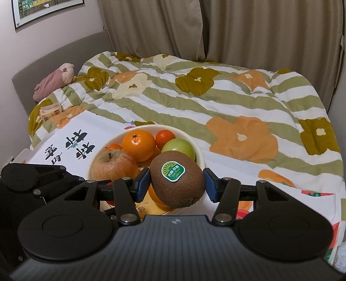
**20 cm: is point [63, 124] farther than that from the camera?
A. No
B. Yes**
B

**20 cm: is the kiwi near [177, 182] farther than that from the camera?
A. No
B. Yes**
A

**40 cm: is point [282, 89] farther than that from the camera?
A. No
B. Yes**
B

